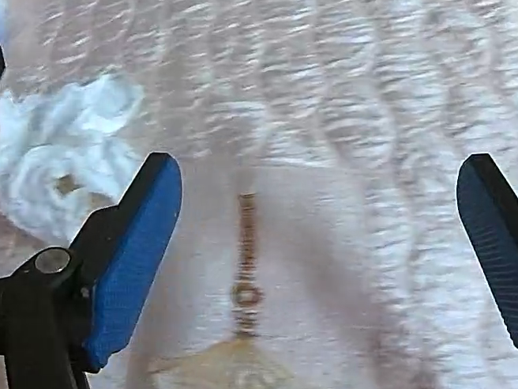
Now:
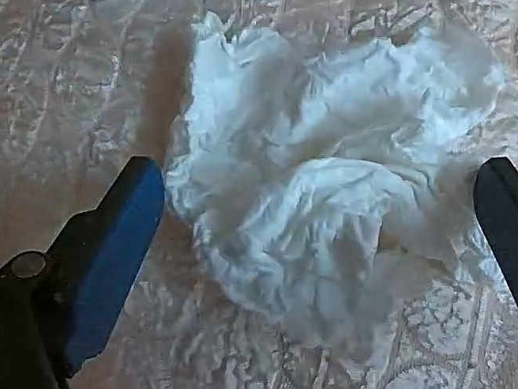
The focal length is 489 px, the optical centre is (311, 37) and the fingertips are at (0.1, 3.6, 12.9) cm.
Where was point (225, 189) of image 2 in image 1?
[13, 169]
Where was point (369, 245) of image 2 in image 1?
[55, 183]
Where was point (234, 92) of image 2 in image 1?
[19, 126]
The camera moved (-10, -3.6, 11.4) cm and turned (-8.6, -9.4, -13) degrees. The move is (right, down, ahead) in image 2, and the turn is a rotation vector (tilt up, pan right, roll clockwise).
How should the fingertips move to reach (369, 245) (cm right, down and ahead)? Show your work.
Match in image 1: (55, 183)
Lens distortion: too large to triangulate
Depth ≈ 11.5 cm
Right of the camera ≈ 1.5 cm
Down from the camera ≈ 5.2 cm
Offset = (right, down, depth) - fingertips = (1.5, 5.2, 11.5) - (0.1, 3.6, 12.9) = (1.4, 1.6, -1.4) cm
Would the fingertips close on that exact spot? maybe
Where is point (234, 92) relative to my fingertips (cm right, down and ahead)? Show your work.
Match in image 1: (19, 126)
Lens distortion: too large to triangulate
Depth ≈ 13.9 cm
Right of the camera = (x - centre x) × depth / focal length = (234 - 311) × 13.9 / 489 = -2.2 cm
Down from the camera = (y - centre y) × depth / focal length = (92 - 37) × 13.9 / 489 = 1.6 cm
Offset = (right, down, depth) - fingertips = (-2.2, 1.6, 13.9) - (0.1, 3.6, 12.9) = (-2.3, -2.0, 1.0) cm
Would the fingertips close on that exact spot? maybe
